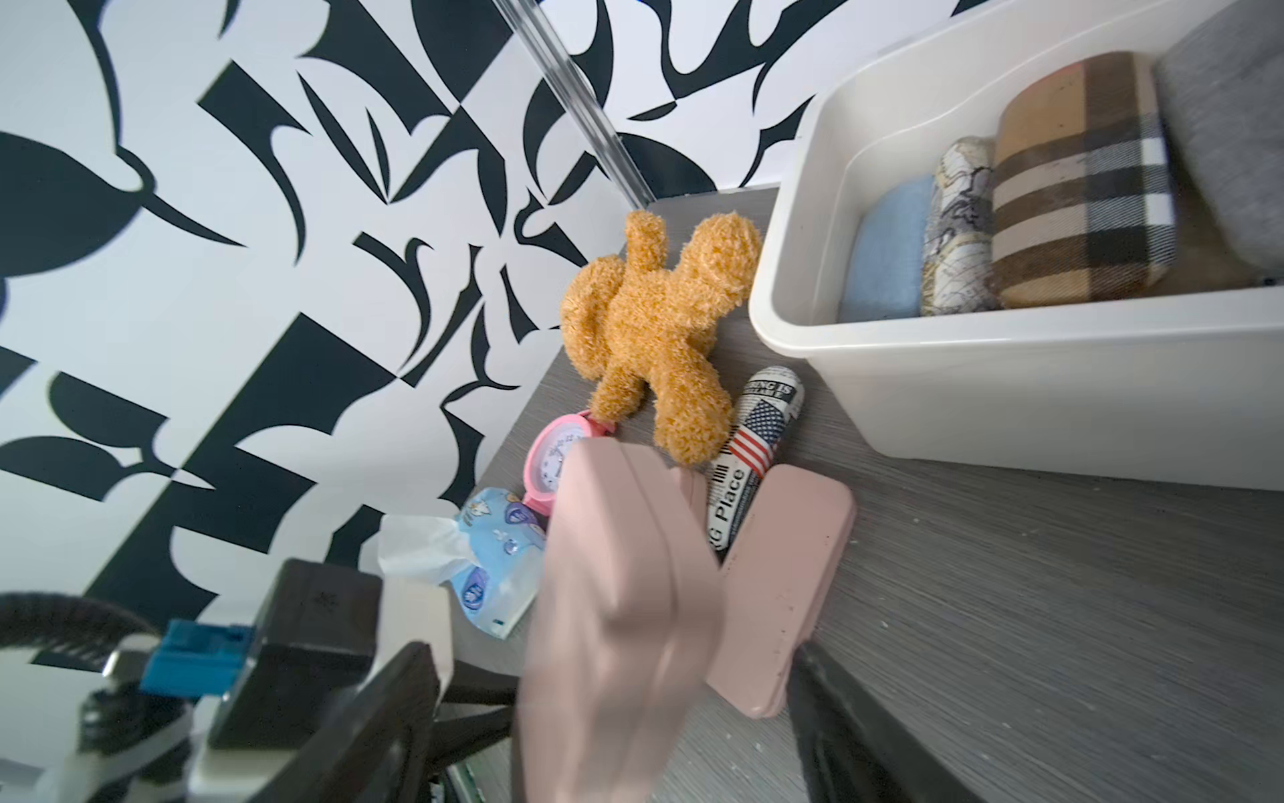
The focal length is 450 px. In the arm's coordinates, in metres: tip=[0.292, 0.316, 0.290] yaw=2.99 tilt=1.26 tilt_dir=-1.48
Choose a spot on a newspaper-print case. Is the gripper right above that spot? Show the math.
Newspaper-print case: pixel (754, 445)
Going straight down, the gripper lands at: (686, 684)
Gap right in the picture ≈ -0.032 m (measured parallel to the ground, though from here the point appears right of the landing spot)
Gap up in the picture ≈ 0.197 m
Picture right, in the arm's axes = (cos(yaw), sin(yaw)) = (cos(2.99), sin(2.99)) = (-0.989, 0.151)
Picture up, in the arm's axes = (-sin(yaw), cos(yaw)) = (-0.151, -0.989)
Move = gap right × picture right + gap up × picture up = -0.032 × (-0.989, 0.151) + 0.197 × (-0.151, -0.989) = (0.002, -0.200) m
Goal = tip + move = (0.292, 0.316) + (0.002, -0.200) = (0.294, 0.116) m
Length of the move = √(0.002² + (-0.200)²) = 0.200 m
Lined up (within 0.02 m)? 0.200 ≥ 0.02, so no
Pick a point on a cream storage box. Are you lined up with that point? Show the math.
Cream storage box: pixel (972, 334)
Going straight down, the gripper lands at: (686, 684)
Gap right in the picture ≈ 0.104 m
Gap up in the picture ≈ 0.116 m
Picture right, in the arm's axes = (cos(yaw), sin(yaw)) = (cos(2.99), sin(2.99)) = (-0.989, 0.151)
Picture up, in the arm's axes = (-sin(yaw), cos(yaw)) = (-0.151, -0.989)
Move = gap right × picture right + gap up × picture up = 0.104 × (-0.989, 0.151) + 0.116 × (-0.151, -0.989) = (-0.120, -0.099) m
Goal = tip + move = (0.292, 0.316) + (-0.120, -0.099) = (0.172, 0.217) m
Length of the move = √((-0.120)² + (-0.099)²) = 0.156 m
Lined up (within 0.02 m)? 0.156 ≥ 0.02, so no
